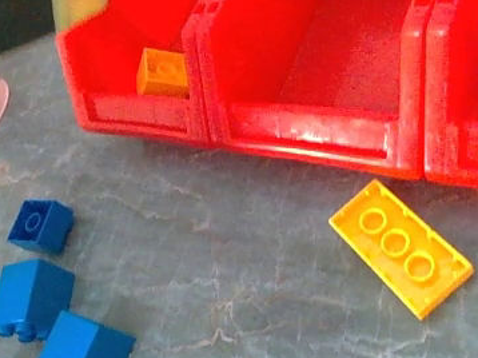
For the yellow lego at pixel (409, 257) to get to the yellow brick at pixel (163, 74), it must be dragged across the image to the left.
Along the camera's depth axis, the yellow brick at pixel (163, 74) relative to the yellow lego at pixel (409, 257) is farther.
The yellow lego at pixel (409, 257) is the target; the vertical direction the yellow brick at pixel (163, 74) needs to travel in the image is down.
